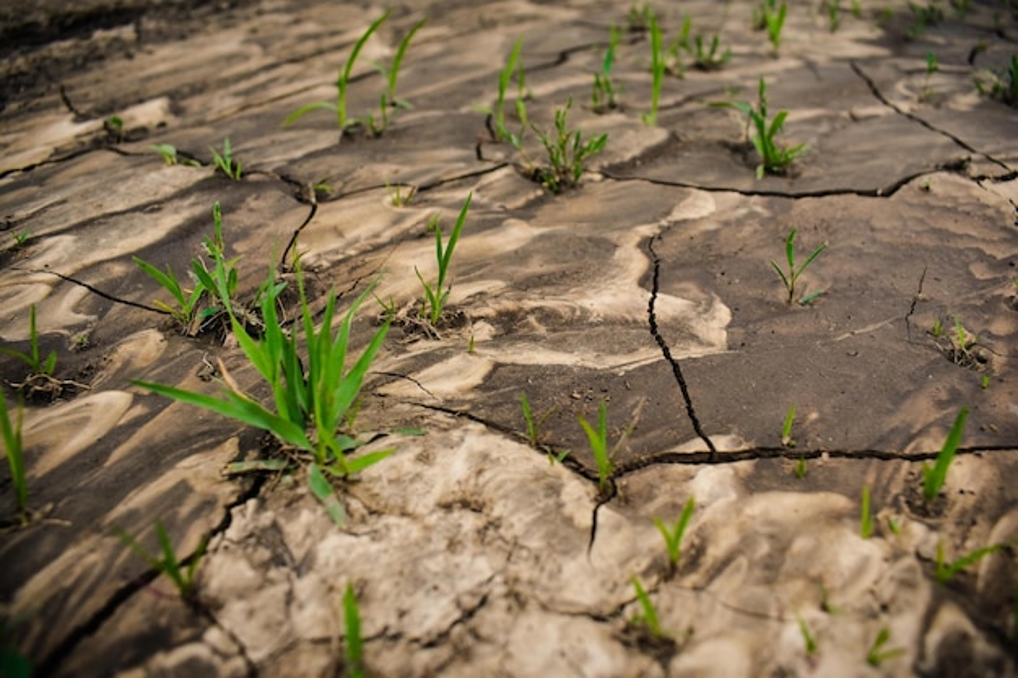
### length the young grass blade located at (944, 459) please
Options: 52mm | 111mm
52mm

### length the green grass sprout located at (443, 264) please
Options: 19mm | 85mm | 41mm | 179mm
85mm

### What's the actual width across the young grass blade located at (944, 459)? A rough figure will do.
7mm

